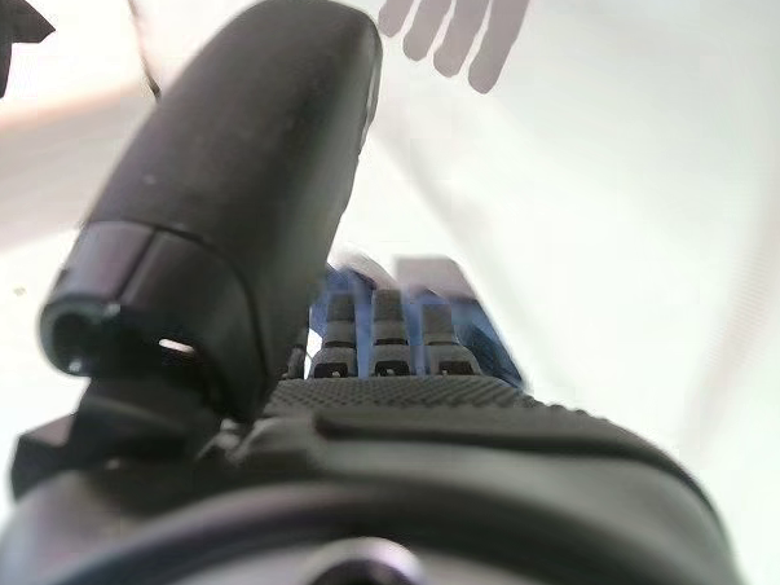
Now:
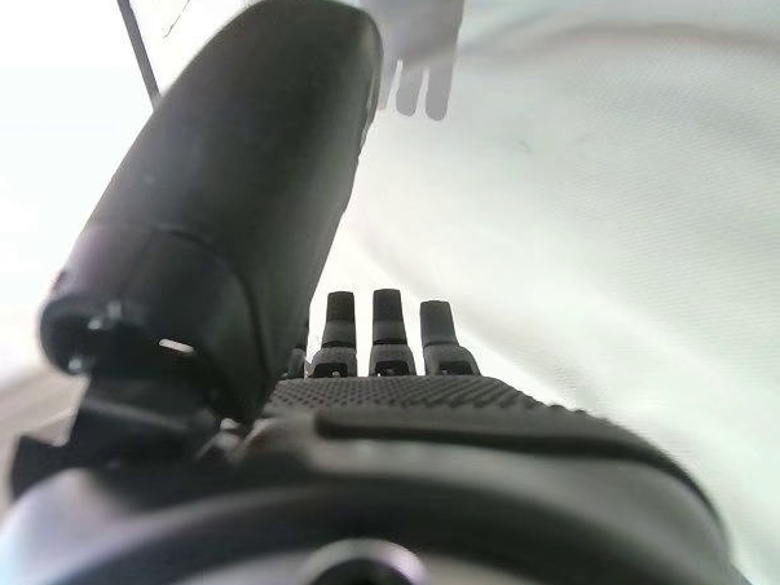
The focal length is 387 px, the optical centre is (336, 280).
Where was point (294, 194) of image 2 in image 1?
on the gripper
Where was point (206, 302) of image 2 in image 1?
on the gripper
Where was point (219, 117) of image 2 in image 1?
on the gripper
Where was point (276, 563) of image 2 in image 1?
moved
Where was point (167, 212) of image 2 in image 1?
on the gripper
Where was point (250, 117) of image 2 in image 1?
on the gripper
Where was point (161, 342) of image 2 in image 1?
on the gripper
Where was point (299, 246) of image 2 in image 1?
on the gripper
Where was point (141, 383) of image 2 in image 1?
on the gripper
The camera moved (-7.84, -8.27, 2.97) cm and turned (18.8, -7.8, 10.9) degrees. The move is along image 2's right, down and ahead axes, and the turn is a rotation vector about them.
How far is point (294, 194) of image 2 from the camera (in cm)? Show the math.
Same point in image 1: it moves with the camera, so can't triangulate
Depth ≈ 6.4 cm
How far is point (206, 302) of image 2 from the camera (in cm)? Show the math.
Same point in image 1: it moves with the camera, so can't triangulate
Depth ≈ 5.0 cm
